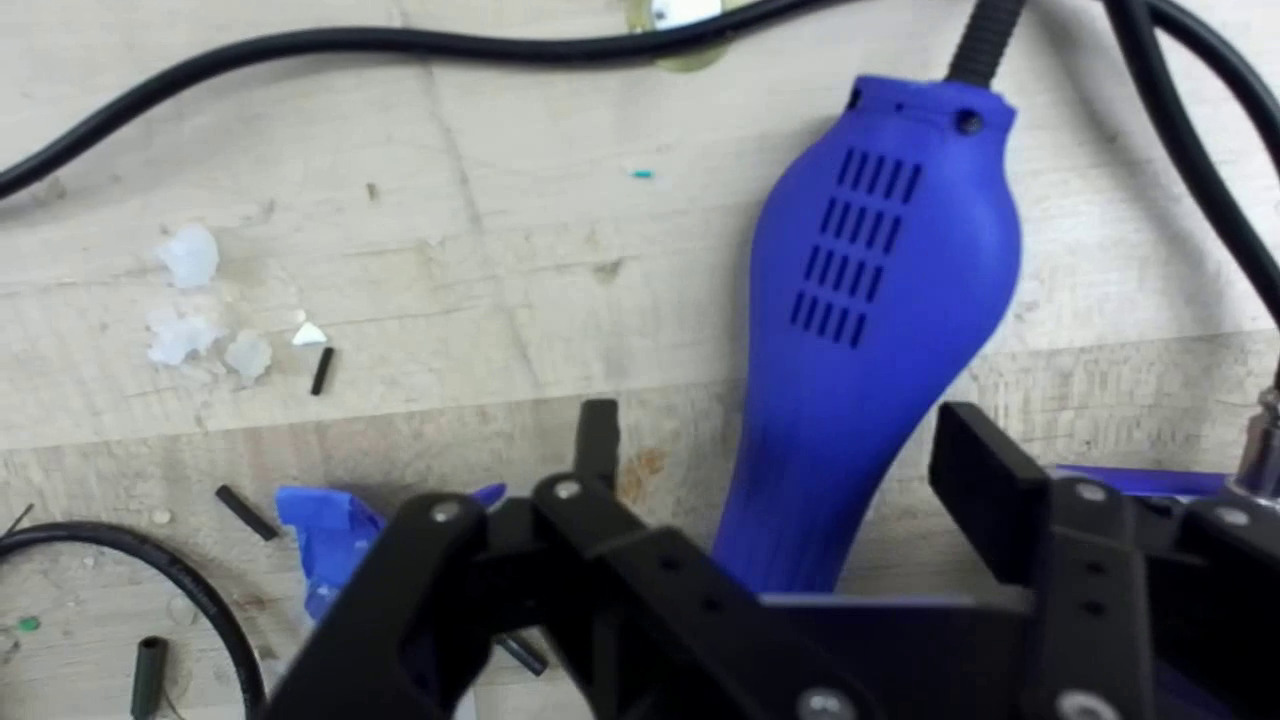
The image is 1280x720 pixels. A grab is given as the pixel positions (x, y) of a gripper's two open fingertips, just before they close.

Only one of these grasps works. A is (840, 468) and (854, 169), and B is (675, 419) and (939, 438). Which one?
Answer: B

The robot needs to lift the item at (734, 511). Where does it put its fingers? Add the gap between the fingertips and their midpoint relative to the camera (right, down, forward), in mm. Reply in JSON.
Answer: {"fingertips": [[698, 311], [995, 342]], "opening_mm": 74, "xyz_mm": [50, -9, 182]}

